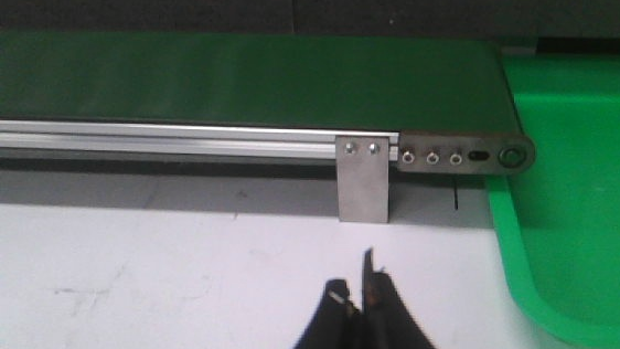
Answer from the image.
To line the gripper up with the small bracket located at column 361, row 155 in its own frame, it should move 0.3 centimetres to the right and 3.9 centimetres down.
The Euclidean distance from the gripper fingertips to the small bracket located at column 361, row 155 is 22.5 centimetres.
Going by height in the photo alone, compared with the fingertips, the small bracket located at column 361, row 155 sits higher.
